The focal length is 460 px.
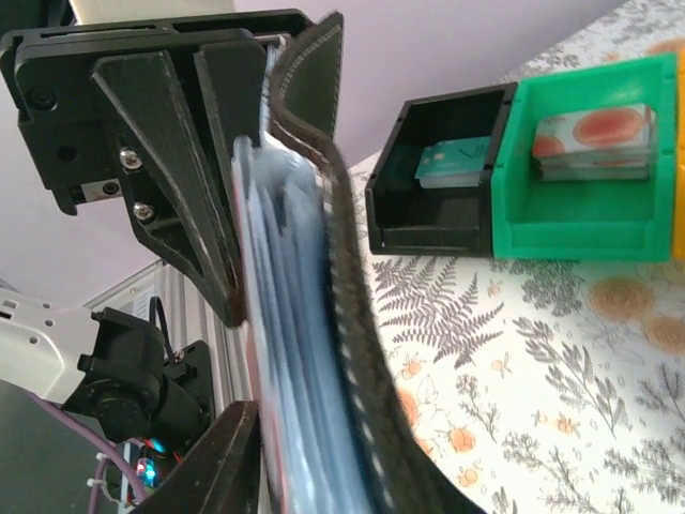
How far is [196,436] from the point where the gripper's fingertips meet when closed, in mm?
381

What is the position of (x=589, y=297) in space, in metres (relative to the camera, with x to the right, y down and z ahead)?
(0.194, 0.032, 0.379)

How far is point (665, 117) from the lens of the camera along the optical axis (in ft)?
1.192

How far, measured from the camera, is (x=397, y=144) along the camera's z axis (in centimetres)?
49.8

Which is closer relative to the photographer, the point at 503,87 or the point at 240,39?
the point at 240,39

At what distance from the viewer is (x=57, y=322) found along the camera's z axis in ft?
1.088

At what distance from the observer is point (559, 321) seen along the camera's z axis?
1.235ft

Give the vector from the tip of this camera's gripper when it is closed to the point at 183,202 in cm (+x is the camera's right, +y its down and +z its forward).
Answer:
(-3.2, -4.8, 1.5)

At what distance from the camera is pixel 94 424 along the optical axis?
50.3cm

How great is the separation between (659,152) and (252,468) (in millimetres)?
376

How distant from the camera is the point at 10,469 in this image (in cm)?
52.0

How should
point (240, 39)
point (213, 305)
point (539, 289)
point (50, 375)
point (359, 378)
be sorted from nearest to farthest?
point (359, 378) → point (213, 305) → point (240, 39) → point (50, 375) → point (539, 289)

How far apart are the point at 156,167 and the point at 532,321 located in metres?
0.346

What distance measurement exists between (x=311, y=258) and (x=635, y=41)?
2.113 feet

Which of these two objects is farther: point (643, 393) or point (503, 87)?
point (503, 87)

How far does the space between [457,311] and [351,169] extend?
282mm

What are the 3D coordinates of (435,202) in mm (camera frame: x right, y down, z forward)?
(101, -60, 519)

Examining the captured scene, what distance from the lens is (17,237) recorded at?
23.29 inches

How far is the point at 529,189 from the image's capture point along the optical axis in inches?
18.18

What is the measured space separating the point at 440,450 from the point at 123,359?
257mm

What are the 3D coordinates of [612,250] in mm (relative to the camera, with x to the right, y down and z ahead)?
(201, -5, 362)

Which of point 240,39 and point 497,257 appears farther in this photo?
point 497,257

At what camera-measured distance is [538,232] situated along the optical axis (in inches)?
15.13

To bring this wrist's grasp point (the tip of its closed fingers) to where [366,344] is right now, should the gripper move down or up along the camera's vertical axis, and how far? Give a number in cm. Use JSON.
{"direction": "up", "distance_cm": 2.3}

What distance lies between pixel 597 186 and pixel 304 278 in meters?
0.449

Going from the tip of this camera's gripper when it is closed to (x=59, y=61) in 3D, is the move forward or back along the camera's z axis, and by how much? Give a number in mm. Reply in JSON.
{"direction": "forward", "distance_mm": 24}

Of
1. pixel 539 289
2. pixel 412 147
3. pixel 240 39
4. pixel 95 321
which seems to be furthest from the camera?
pixel 412 147
